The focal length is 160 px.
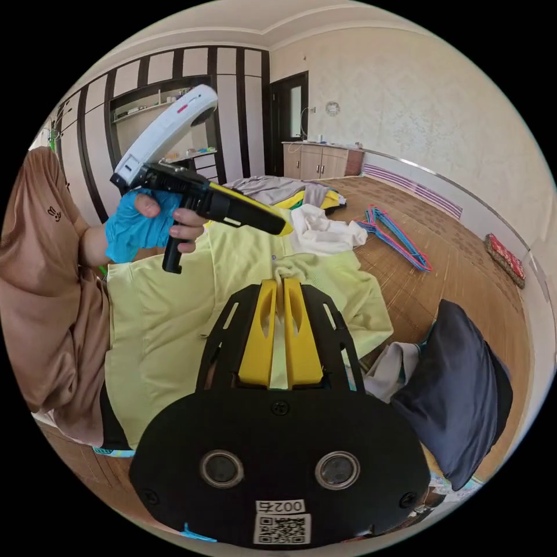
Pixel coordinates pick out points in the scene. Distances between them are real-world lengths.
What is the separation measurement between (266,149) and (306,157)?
1679 mm

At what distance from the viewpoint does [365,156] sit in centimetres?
183.3

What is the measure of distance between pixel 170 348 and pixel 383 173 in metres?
2.836

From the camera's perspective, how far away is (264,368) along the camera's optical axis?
0.203 ft

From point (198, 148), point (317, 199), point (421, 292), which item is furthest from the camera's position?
point (198, 148)

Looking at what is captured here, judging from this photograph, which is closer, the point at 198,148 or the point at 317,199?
the point at 317,199

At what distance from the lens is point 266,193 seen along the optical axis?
2.922ft

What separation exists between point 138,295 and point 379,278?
2.499 feet

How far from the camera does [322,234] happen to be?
0.559m

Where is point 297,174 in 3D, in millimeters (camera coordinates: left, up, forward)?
(-307, 1883, 2497)

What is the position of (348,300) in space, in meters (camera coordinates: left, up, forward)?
(-0.180, -0.052, 0.402)

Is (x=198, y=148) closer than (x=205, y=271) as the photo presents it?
No

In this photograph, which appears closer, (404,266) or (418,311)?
(418,311)

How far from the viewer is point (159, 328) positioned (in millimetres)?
308

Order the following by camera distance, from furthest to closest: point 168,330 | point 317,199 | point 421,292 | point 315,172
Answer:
point 315,172 → point 317,199 → point 421,292 → point 168,330

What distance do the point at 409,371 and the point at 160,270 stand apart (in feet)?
2.354

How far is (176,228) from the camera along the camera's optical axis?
0.553 ft

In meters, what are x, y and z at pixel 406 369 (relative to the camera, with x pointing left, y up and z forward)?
(-0.279, -0.196, 0.259)

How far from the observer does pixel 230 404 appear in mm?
44

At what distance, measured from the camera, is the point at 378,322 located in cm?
35.9

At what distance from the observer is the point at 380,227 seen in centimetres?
78.5

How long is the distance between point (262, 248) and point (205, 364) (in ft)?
1.683

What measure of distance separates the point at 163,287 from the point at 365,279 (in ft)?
1.969
